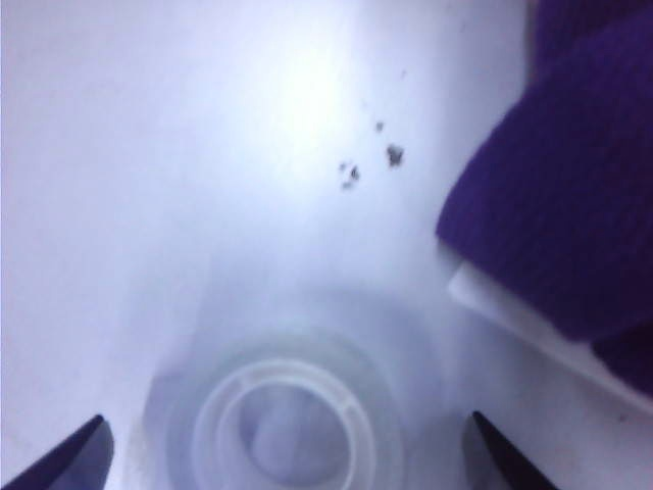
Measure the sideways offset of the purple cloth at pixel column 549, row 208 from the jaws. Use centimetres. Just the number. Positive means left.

-3.9

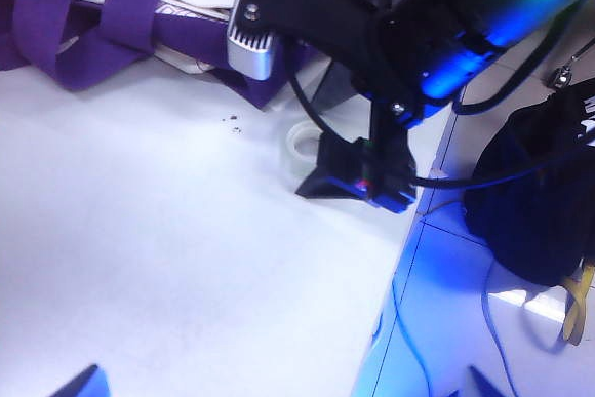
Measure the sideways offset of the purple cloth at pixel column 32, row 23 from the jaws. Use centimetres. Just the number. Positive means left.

+19.3

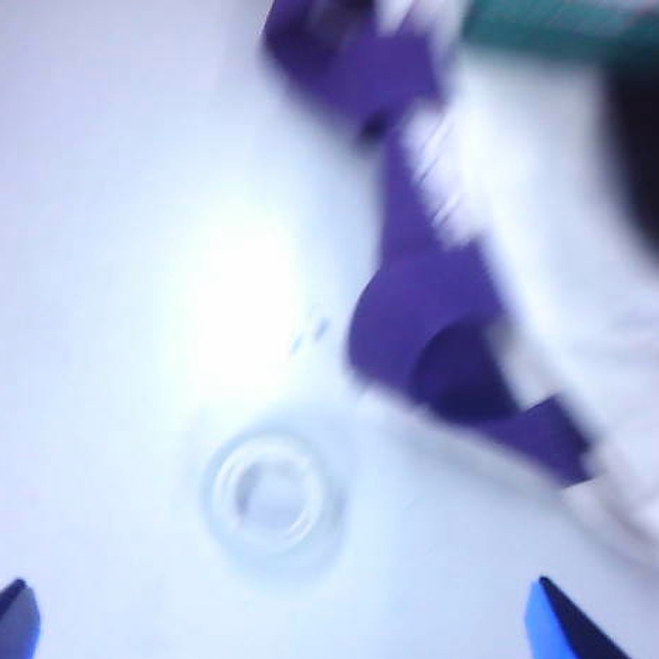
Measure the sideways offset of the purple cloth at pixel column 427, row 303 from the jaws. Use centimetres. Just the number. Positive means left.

-3.2

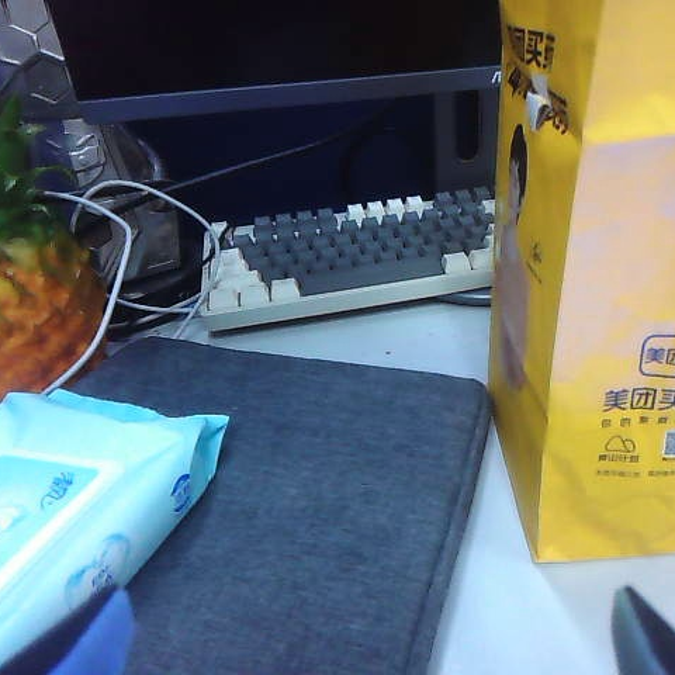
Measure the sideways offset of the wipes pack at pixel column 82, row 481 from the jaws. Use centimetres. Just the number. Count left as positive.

+14.8

